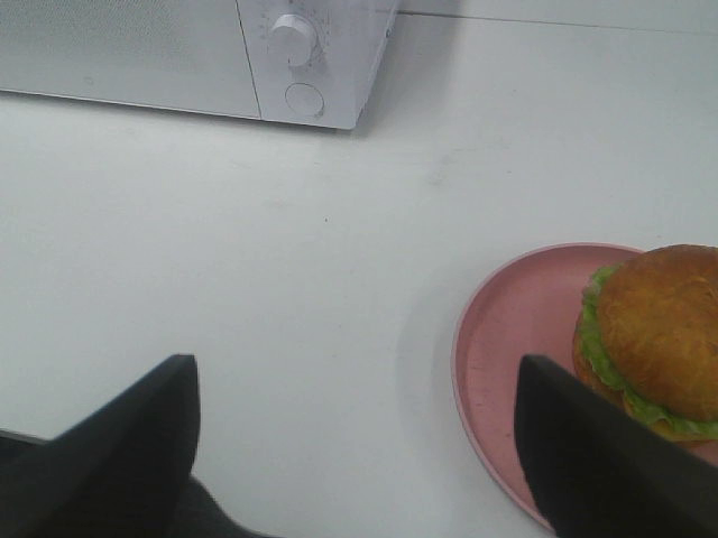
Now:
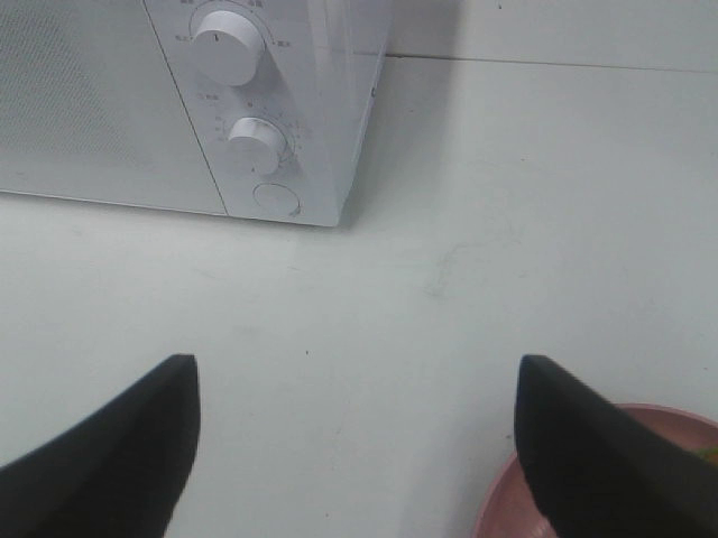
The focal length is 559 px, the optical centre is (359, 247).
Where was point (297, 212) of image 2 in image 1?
[321, 114]
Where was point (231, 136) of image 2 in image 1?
[274, 27]
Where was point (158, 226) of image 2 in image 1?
[200, 130]
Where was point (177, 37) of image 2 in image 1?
out of view
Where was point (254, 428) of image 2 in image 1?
[281, 270]
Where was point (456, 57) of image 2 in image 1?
[459, 16]
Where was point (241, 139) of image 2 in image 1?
[282, 29]
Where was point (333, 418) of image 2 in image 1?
[347, 264]
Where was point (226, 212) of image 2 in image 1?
[260, 115]
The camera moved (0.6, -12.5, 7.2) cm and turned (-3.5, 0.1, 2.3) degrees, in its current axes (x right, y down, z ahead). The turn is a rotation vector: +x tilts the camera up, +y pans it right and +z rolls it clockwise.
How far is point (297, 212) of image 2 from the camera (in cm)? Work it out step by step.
Same point in image 1: (321, 114)
Lens distortion: small
With the camera's turn undone = (321, 114) rotated by (3.5, -0.1, -2.3) degrees = (313, 79)
Shift in y = 79 − 212 = -133 px
Pixels from centre = 79 − 247 = -168 px
Depth = (focal length × move down − pixels from centre × move ahead) / shift = (559 × (-12.5) − (-168) × 7.2) / (-133) = (-6987.5 − (-1209.6)) / (-133) = -5777.9 / (-133) = 43.4 cm
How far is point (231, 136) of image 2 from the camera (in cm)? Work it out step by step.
Same point in image 1: (274, 27)
Lens distortion: small
With the camera's turn undone = (274, 27) rotated by (3.5, -0.1, -2.3) degrees = (261, -10)
Shift in y = -10 − 136 = -146 px
Pixels from centre = -10 − 247 = -257 px
Depth = (focal length × move down − pixels from centre × move ahead) / shift = (559 × (-12.5) − (-257) × 7.2) / (-146) = (-6987.5 − (-1850.4)) / (-146) = -5137.1 / (-146) = 35.2 cm
